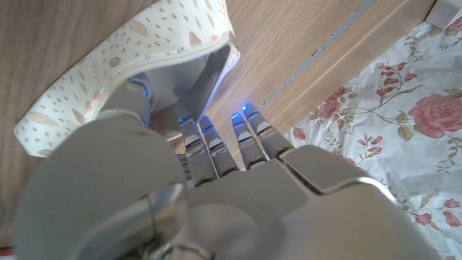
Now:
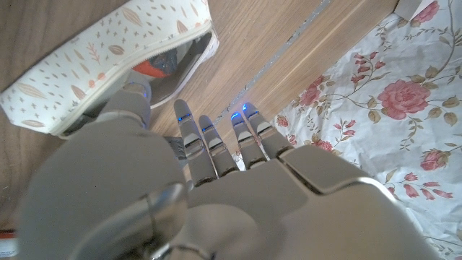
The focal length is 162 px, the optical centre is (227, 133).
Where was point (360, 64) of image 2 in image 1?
[386, 76]
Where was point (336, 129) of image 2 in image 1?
[359, 145]
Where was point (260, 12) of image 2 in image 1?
[286, 29]
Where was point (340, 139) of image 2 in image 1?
[364, 156]
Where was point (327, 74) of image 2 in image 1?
[348, 85]
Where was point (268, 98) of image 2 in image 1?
[285, 112]
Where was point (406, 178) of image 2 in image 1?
[445, 205]
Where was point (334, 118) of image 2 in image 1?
[358, 133]
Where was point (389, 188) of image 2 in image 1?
[425, 213]
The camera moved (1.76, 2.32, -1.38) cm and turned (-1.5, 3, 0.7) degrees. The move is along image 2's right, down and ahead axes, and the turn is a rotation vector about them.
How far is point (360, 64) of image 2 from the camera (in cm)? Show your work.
In image 1: (386, 76)
Lens distortion: small, but non-square pixels can throw off triangulation
Depth: about 42.9 cm
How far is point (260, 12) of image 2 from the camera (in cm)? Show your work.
In image 1: (286, 29)
Lens distortion: small, but non-square pixels can throw off triangulation
Depth: about 21.4 cm
